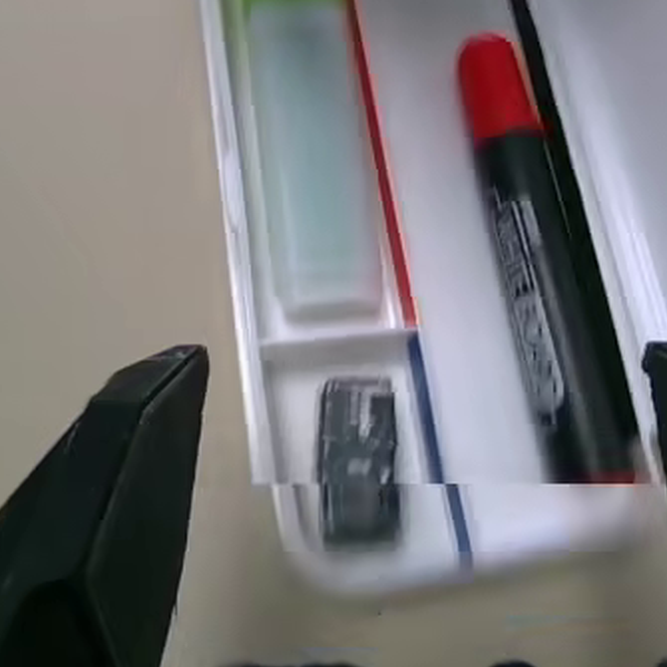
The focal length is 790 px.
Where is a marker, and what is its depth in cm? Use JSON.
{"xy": [584, 446], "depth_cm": 17.1}
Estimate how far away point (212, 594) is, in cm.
16.4
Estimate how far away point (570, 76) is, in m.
0.206
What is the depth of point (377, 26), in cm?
21.4
